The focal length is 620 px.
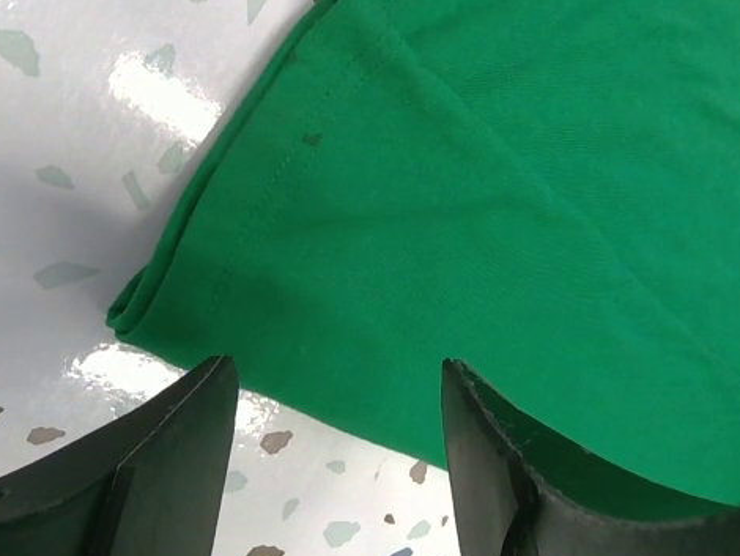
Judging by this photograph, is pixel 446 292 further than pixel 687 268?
No

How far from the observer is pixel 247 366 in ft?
0.618

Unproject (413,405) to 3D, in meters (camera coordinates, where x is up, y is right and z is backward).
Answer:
(-0.047, 0.016, -0.227)

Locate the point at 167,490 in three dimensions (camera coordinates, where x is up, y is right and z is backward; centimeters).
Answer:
(-3.3, -3.1, -9.5)

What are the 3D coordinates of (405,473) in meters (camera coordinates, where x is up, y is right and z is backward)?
(-0.075, 0.014, -0.238)

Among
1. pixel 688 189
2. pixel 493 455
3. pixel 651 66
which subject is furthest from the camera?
pixel 688 189

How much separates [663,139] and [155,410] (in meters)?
0.238

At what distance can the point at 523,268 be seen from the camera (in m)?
0.237

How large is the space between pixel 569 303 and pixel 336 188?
0.401ft

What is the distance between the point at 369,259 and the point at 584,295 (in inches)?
4.30

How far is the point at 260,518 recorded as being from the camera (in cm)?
21.0

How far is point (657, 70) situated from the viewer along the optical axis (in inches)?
9.70

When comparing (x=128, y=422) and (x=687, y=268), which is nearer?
(x=128, y=422)

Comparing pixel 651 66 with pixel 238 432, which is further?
pixel 651 66

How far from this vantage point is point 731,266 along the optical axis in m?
0.312

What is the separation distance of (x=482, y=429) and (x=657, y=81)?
208 mm

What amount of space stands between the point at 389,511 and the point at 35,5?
0.664 feet

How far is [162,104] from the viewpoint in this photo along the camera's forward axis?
0.521 feet

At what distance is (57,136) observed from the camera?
14.9 centimetres

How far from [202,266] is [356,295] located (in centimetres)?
5.3

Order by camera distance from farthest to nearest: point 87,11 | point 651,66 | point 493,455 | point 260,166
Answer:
point 651,66 > point 260,166 > point 87,11 > point 493,455

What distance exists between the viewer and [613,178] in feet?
0.821

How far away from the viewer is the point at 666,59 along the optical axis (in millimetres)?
247
